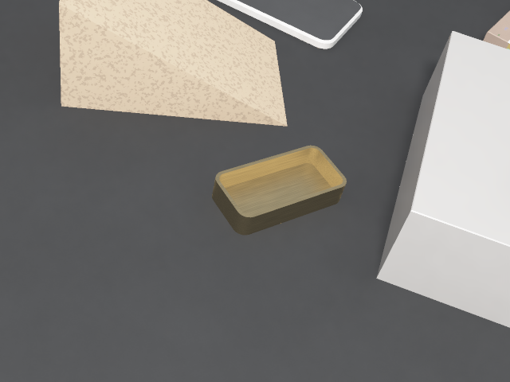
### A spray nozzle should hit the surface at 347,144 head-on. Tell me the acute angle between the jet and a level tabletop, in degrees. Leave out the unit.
90

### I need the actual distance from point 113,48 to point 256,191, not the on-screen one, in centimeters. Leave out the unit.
12.1

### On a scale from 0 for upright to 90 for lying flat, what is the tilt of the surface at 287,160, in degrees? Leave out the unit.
0

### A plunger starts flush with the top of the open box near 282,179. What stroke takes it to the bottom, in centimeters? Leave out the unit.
1.4

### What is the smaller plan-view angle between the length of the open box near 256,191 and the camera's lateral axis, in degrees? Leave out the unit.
31

